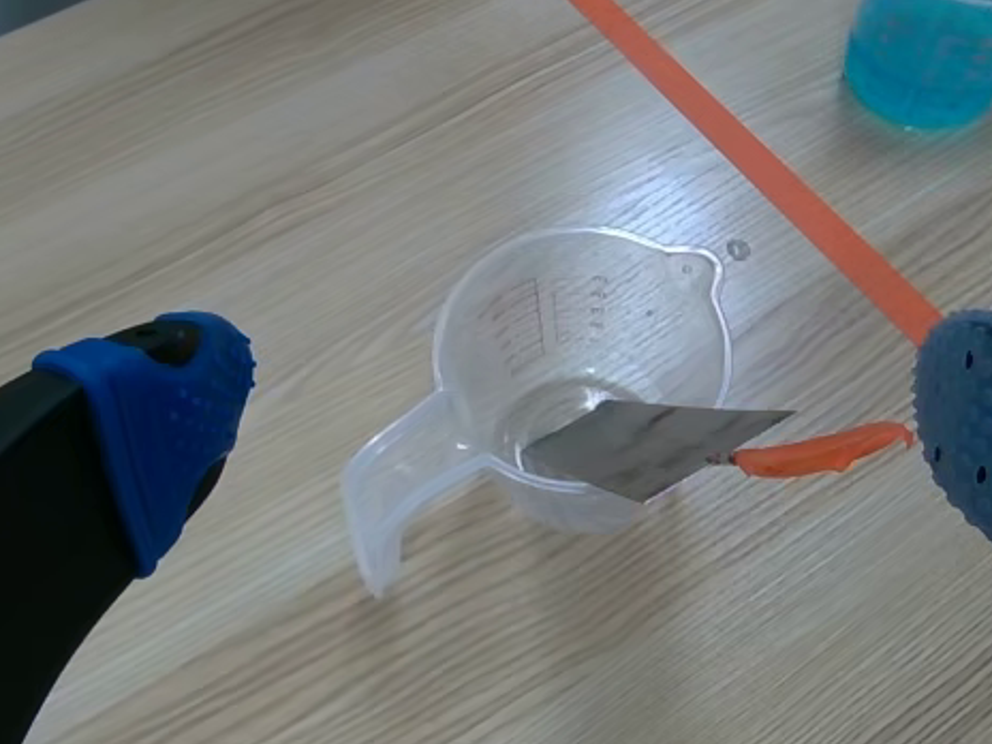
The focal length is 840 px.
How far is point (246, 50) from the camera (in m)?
0.471
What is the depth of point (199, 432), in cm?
10.2
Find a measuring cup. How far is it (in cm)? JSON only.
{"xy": [576, 317], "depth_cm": 31.5}
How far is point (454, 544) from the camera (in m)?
0.323
